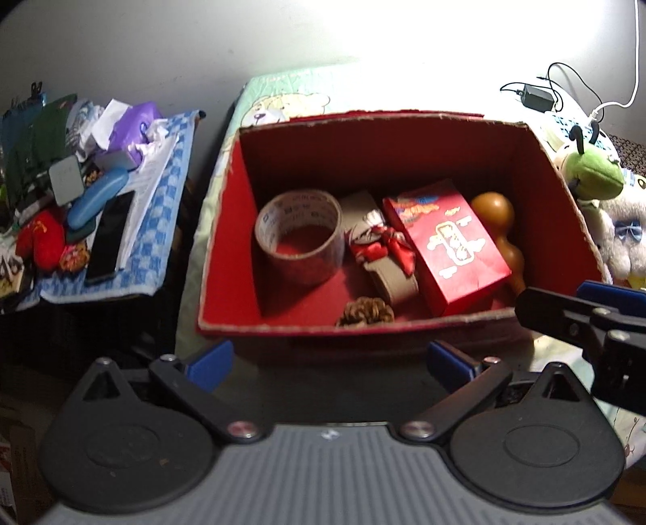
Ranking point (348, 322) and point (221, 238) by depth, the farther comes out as point (348, 322).
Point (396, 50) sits 51.2cm from the camera.
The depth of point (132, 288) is 35.3cm.
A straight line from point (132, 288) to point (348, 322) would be 30.7cm long.
